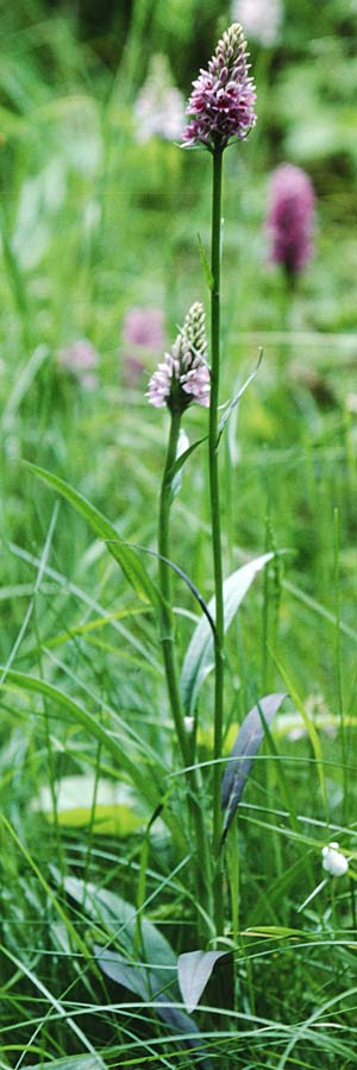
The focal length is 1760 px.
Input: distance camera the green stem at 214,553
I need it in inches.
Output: 28.0 inches
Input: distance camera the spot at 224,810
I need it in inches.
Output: 30.1 inches
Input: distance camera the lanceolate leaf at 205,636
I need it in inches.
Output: 30.4 inches
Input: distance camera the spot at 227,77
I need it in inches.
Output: 26.6 inches
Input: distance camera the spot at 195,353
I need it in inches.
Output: 27.9 inches
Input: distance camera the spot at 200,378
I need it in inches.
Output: 28.0 inches
